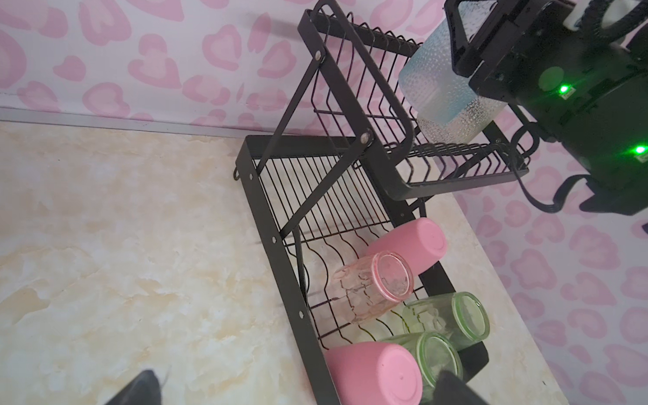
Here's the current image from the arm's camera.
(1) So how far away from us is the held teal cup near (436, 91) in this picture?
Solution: Maybe 32.1 cm.
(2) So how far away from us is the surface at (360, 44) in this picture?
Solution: Maybe 25.4 cm.
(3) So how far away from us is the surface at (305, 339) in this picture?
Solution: Maybe 34.0 cm.
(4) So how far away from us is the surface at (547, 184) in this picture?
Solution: Maybe 71.1 cm.
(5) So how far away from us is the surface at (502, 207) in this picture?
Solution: Maybe 77.9 cm.
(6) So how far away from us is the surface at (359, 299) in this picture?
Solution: Maybe 38.1 cm.
